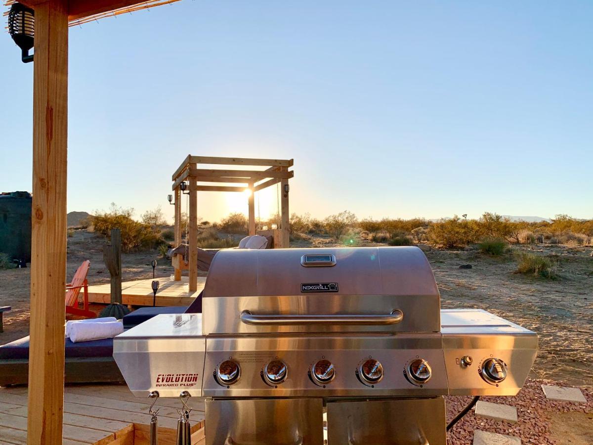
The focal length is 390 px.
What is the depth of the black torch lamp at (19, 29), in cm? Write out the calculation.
Edges: (22, 4), (22, 61)
Real size ≈ 25.2 cm
Apparent size = 61 - 4 = 57 px
Depth = focal length * real size / apparent size = 390 * 25.2 / 57 = 172.4 cm
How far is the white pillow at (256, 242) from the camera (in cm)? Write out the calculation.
Edges: (246, 242), (268, 242)
Real size ≈ 37.0 cm
Apparent size = 268 - 246 = 22 px
Depth = focal length * real size / apparent size = 390 * 37.0 / 22 = 655.9 cm
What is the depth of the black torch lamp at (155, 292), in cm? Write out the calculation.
Edges: (156, 280), (152, 306)
Real size ≈ 26.8 cm
Apparent size = sqrt((156 - 152)^2 + (306 - 280)^2) = 26 px
Depth = focal length * real size / apparent size = 390 * 26.8 / 26 = 402.0 cm
